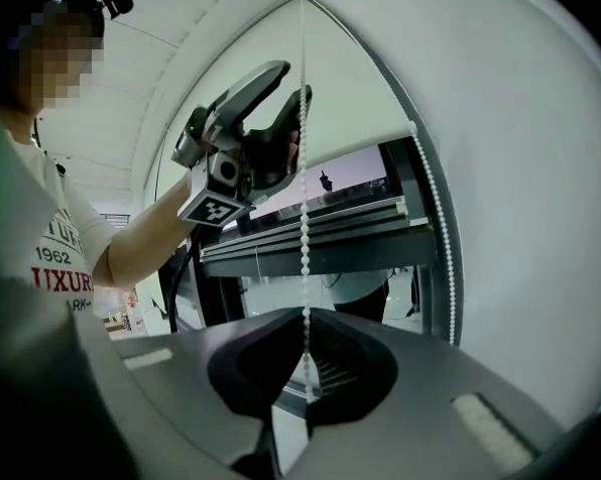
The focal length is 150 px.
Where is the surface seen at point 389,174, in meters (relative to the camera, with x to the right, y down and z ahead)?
(0.185, -0.136, 0.274)

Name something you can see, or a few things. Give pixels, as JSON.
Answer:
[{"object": "bead chain", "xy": [305, 238]}]

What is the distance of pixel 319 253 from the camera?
349 mm

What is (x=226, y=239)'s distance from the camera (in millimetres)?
555

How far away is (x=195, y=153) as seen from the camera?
0.447ft

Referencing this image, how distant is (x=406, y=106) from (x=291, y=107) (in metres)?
0.241

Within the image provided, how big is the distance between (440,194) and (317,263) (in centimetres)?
28.1

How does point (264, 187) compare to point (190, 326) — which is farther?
point (190, 326)

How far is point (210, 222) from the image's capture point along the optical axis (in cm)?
18.2

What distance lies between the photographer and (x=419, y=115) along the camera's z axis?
17.9 cm

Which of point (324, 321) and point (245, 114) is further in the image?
point (245, 114)

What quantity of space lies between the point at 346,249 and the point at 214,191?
26.4 cm

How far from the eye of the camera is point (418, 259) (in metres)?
0.241

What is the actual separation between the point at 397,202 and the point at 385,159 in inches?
4.07

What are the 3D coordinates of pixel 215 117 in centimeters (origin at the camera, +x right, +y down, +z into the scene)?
(-9.2, -12.8, 12.3)

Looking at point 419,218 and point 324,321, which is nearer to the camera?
point 324,321

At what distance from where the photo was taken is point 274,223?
429 mm

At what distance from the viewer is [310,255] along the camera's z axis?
14.25 inches
